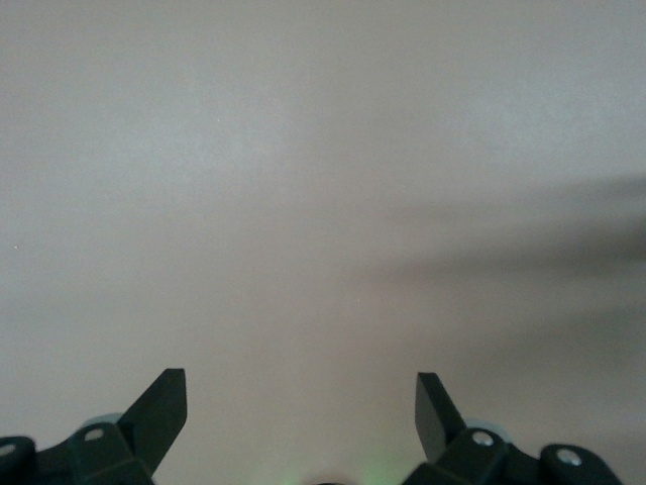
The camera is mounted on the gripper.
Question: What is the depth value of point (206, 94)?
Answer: 57.4 centimetres.

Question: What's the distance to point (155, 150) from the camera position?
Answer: 58.8 centimetres.

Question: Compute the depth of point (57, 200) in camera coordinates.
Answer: 60.2 centimetres.

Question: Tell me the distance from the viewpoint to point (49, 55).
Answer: 56.6 centimetres.

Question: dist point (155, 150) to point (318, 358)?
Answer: 41.4 centimetres.

